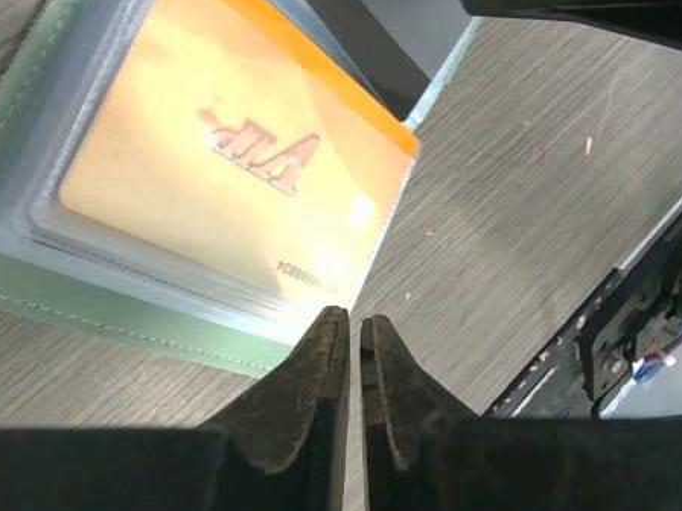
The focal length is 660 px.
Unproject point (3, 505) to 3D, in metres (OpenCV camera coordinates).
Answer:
(-0.016, 0.012, 0.032)

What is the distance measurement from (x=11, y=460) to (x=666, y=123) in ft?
1.13

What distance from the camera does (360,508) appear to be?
0.27 metres

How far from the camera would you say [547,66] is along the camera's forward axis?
232 millimetres

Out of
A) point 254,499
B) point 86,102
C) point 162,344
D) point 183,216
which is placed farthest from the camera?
point 162,344

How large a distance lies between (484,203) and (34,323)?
0.16 meters

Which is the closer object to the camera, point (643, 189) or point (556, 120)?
point (556, 120)

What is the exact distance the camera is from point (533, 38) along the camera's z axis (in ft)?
0.72

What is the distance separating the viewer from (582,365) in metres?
0.37

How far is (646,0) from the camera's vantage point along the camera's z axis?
0.14 m

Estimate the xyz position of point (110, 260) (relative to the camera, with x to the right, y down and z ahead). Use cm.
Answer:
(-4.5, 0.1, 13.0)

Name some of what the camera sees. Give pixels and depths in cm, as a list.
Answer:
- orange card (236, 165): 13.8 cm

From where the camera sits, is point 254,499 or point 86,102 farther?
point 86,102

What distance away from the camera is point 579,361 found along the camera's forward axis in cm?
36.3

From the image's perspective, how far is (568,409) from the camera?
1.224ft

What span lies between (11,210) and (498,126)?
16.2cm

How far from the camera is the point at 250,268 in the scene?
0.15 m

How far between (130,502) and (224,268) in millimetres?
116
